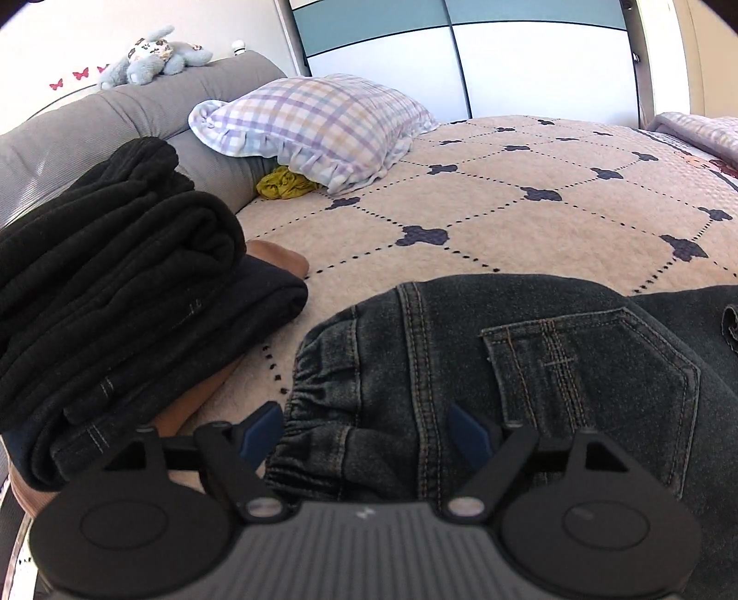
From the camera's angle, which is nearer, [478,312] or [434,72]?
[478,312]

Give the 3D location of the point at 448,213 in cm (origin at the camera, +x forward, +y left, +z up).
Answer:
(42.3, -10.8, 14.5)

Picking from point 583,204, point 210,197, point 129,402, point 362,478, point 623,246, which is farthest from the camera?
point 583,204

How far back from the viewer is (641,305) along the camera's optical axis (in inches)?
7.27

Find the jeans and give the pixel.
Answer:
(531,393)

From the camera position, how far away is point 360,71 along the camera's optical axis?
133.8 cm

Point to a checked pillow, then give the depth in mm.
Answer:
(318, 125), 570 mm

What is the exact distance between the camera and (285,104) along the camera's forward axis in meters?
0.568

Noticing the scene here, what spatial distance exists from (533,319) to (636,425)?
0.256ft

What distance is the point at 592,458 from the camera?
0.252ft

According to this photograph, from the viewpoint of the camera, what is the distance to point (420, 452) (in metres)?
0.140

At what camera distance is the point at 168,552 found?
4.2 cm

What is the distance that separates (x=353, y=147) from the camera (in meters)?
0.583

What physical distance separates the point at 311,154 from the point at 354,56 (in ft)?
3.928

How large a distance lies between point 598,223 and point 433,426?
1.120 feet

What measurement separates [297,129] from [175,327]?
0.538 metres

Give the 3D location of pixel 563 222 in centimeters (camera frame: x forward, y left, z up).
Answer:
(34.1, -23.1, 11.9)

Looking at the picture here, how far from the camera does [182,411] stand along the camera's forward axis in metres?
0.199

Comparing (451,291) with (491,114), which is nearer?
(451,291)

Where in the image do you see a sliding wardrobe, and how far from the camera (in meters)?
[461,60], 1.170 meters

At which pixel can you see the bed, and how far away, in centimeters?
(531, 203), 39.6 centimeters
